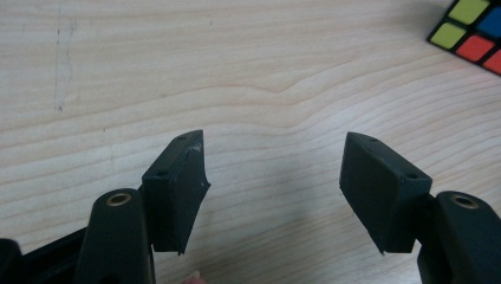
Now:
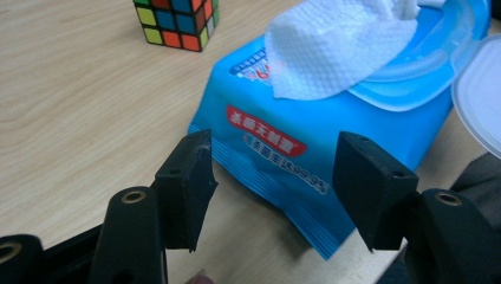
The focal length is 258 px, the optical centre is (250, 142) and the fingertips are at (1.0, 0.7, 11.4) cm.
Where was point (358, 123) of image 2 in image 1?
out of view
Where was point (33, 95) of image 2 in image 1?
[295, 65]
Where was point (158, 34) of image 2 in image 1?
[459, 37]
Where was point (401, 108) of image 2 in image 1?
out of view
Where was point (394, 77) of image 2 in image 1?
out of view
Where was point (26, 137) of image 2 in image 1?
[292, 121]
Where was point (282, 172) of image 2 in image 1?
out of view
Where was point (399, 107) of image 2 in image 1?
out of view
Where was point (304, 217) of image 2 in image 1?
out of view
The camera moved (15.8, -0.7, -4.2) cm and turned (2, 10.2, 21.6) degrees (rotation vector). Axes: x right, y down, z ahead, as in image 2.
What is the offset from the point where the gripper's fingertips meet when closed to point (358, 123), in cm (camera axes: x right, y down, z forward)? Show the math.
Same point in image 1: out of view, so can't triangulate
Depth by eye: about 12.0 cm
Right of the camera = (x - centre x) * depth / focal length = (358 - 250) * 12.0 / 258 = 5.0 cm
Down from the camera = (y - centre y) * depth / focal length = (123 - 142) * 12.0 / 258 = -0.9 cm
Offset = (right, down, depth) - fingertips = (5.0, -0.9, 12.0) - (1.0, 0.7, 11.4) = (4.0, -1.6, 0.6) cm
Between the fingers? maybe
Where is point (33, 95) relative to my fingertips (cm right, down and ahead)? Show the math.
Same point in image 1: (295, 65)
Lens distortion: small
With the camera's turn undone = (295, 65) rotated by (-2, -10.2, -21.6) degrees = (220, 72)
Disparity in x = 220 - 33 = 187 px
Pixels from centre = 220 - 250 = -30 px
Depth = (focal length * move right - pixels from centre * move ahead) / disparity = (258 * 15.8 - (-30) * (-4.2)) / 187 = (4076.4 - 126) / 187 = 3950.4 / 187 = 21.1 cm
Right of the camera: about -18.0 cm
Down from the camera: about -3.9 cm
Offset = (right, down, depth) - fingertips = (-18.0, -3.9, 21.1) - (1.0, 0.7, 11.4) = (-19.0, -4.6, 9.7) cm
Between the fingers? no
